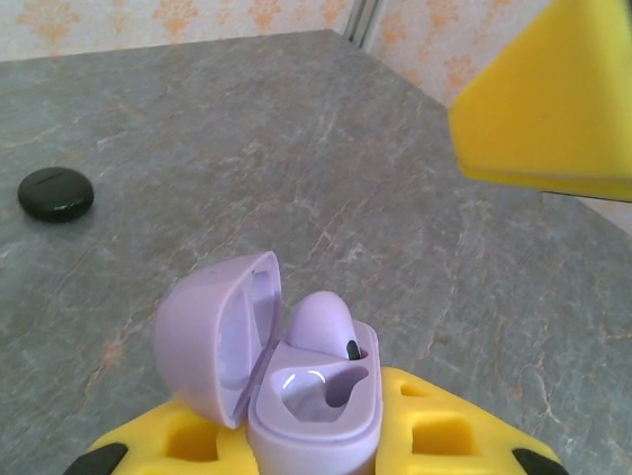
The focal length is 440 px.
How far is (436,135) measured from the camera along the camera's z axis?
58.2 centimetres

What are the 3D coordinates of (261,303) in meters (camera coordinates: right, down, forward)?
(-0.011, 0.013, 0.090)

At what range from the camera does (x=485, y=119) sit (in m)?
0.088

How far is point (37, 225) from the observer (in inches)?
12.30

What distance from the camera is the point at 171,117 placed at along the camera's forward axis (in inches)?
17.51

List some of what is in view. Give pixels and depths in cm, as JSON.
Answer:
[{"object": "pale lilac charging case", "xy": [316, 428], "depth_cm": 6.0}]

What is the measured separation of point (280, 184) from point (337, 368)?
0.357 metres

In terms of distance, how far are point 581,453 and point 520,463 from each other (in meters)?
0.328

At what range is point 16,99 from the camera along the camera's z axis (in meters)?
0.398

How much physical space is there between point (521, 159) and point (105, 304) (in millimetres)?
276

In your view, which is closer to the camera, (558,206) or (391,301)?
(391,301)

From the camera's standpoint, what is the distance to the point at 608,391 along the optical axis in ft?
1.183

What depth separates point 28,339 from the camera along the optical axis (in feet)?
0.844

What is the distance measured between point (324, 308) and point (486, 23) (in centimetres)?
68.1

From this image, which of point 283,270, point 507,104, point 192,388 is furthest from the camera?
point 283,270

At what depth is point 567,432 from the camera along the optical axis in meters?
0.321

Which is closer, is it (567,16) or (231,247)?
(567,16)

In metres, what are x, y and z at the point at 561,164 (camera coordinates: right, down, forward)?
(0.042, -0.012, 0.075)
